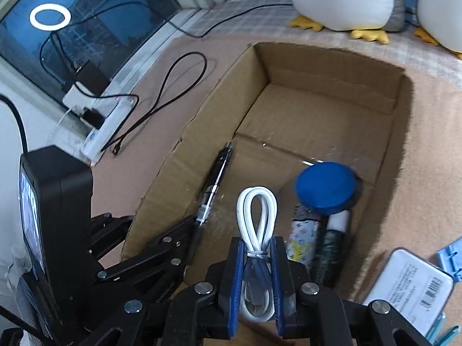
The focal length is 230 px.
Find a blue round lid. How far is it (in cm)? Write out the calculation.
Position in the image: (326, 187)
Edges: (295, 182), (355, 193)
Size in pixels = sqrt((355 - 295)^2 + (193 - 182)^2) = 61 px
True size: about 5.0 cm
Distance = focal length * true size / size in pixels = 230 * 5.0 / 61 = 18.9 cm
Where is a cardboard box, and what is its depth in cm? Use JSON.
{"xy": [293, 107], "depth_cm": 24.0}
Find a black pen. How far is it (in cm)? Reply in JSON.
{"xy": [209, 190], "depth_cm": 22.3}
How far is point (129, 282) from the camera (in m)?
0.126
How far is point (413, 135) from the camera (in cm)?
19.3
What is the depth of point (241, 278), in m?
0.091
